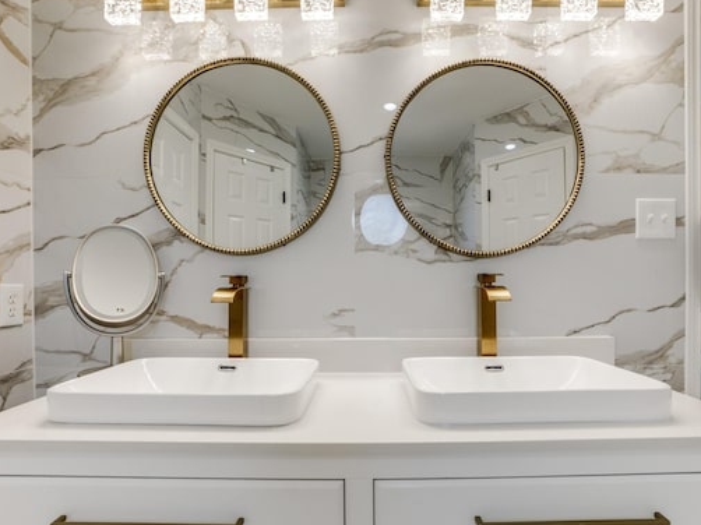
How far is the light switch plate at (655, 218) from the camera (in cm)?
142.0
